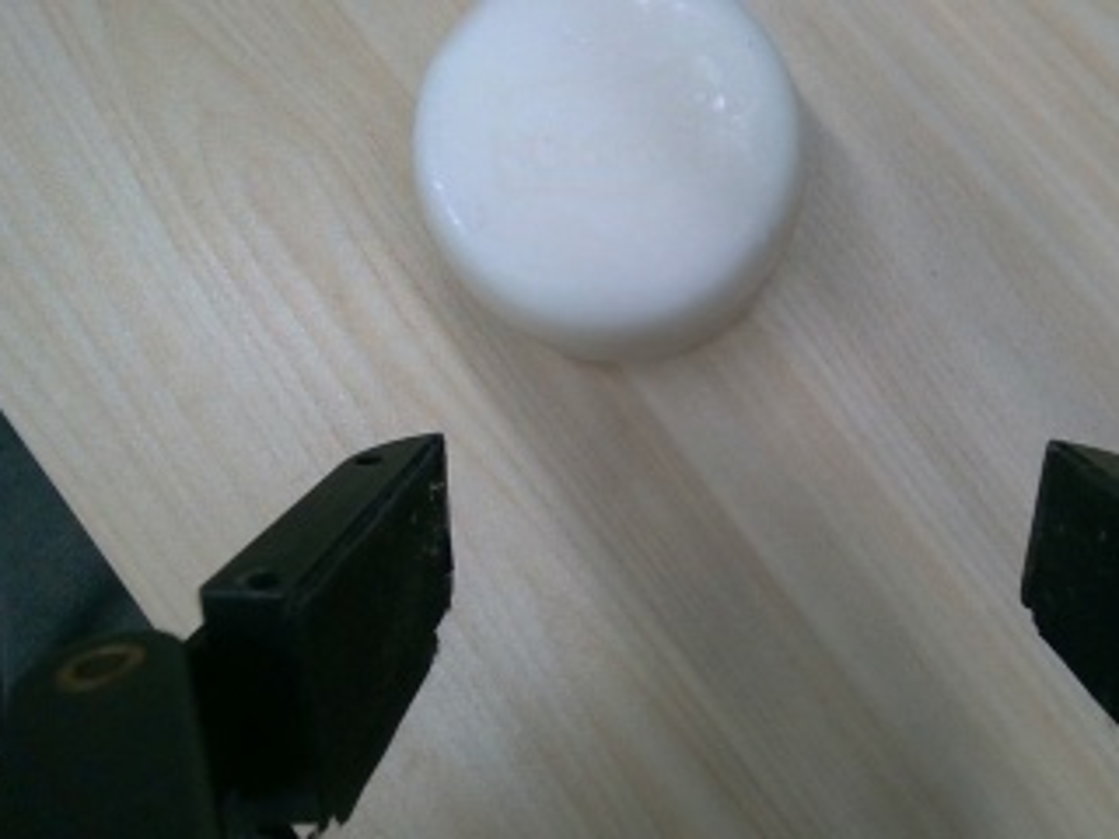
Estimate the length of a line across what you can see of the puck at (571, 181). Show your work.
Actual size ≈ 6.0 cm
Edges: (417, 181), (799, 181)
Size in the image = 799 − 417 = 382 px
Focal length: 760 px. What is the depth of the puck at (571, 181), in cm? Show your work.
Depth = focal length × actual size ÷ size in the image = 760 × 6.0 ÷ 382 = 11.9 cm
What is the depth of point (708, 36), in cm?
12.0
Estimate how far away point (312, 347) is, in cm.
15.5
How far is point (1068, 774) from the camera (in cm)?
14.9
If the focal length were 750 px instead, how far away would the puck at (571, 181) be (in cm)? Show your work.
Depth = focal length × actual size ÷ size in the image = 750 × 6.0 ÷ 382 = 11.8 cm
